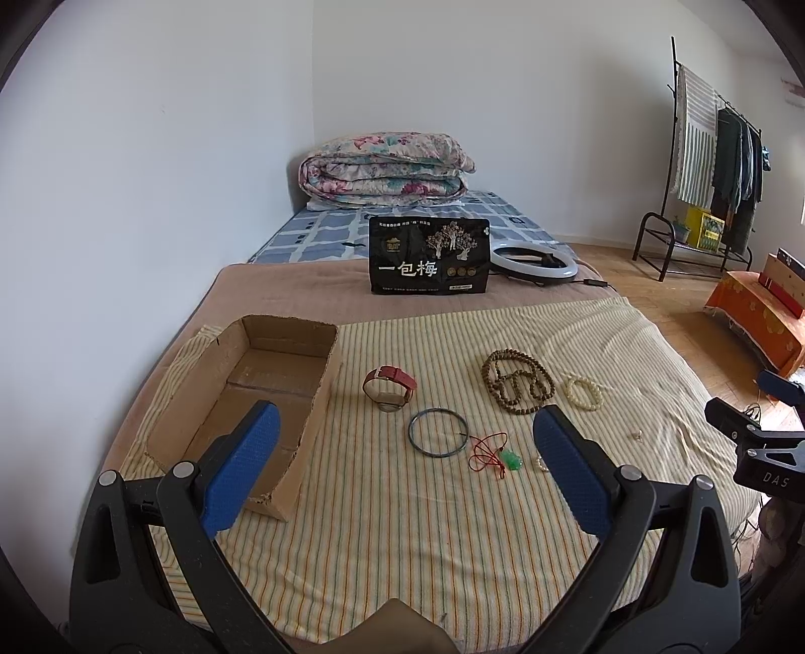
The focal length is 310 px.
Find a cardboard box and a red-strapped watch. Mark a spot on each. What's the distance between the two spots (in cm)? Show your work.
Cardboard box: at (283, 361), depth: about 42.9 cm
Red-strapped watch: at (390, 403), depth: about 37.1 cm
Offset across the image: about 16.5 cm
Depth offset = 42.9 - 37.1 = 5.8 cm
Straight-line distance = sqrt(offset across the image^2 + depth offset^2) = sqrt(16.5^2 + 5.8^2) = 17.5 cm
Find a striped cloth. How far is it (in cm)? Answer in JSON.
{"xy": [482, 553], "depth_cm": 22.0}
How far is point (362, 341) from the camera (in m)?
0.486
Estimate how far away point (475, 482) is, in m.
0.287
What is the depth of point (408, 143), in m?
1.130
